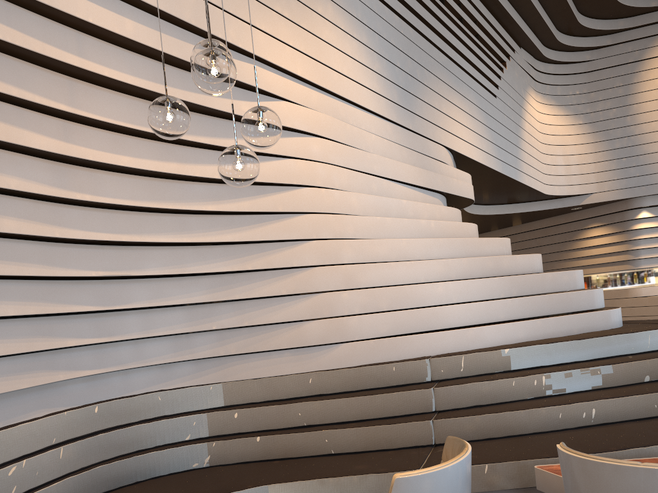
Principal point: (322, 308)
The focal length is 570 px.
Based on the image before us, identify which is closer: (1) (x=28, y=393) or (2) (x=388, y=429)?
(1) (x=28, y=393)

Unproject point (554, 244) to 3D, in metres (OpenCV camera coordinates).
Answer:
(4.90, -1.34, 11.97)

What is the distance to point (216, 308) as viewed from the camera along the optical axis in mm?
3685

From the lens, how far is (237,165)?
220 cm

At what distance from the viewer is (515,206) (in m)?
10.5

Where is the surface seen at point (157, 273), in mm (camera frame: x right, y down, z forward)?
(-967, -203, 3327)

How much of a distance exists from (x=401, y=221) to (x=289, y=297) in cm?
125

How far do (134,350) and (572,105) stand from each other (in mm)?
9589

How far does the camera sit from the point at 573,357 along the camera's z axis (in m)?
4.18

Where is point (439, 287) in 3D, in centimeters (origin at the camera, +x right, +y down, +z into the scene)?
(88, -15, 427)

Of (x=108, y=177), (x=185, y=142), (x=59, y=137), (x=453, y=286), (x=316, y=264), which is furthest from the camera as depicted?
(x=453, y=286)

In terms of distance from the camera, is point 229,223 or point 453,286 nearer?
point 229,223

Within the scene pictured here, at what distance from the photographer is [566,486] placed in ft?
6.68

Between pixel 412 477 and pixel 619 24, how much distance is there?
10704 millimetres

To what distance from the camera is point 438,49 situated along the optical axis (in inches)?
239

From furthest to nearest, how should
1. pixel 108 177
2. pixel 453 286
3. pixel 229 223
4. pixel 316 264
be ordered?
pixel 453 286, pixel 316 264, pixel 229 223, pixel 108 177

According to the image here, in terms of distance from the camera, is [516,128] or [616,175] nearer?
[516,128]

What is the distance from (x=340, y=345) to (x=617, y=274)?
951cm

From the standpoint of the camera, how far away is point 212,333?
3730mm

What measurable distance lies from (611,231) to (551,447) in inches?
345

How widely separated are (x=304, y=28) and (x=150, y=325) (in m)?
2.26

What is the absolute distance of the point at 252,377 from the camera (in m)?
3.81

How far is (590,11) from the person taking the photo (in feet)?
30.8
